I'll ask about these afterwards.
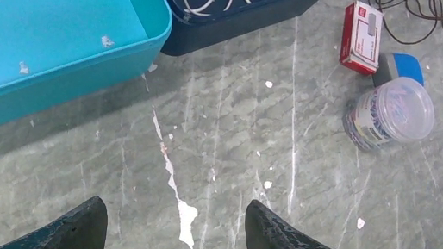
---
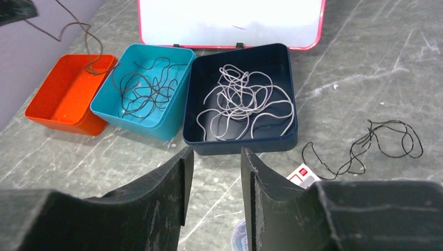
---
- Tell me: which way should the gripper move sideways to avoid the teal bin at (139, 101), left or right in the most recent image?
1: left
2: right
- 2
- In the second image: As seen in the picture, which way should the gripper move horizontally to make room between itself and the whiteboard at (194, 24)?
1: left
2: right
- 2
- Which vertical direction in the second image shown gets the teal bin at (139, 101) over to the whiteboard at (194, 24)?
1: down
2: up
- 2
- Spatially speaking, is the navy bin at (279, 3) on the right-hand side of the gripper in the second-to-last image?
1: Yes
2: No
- 1
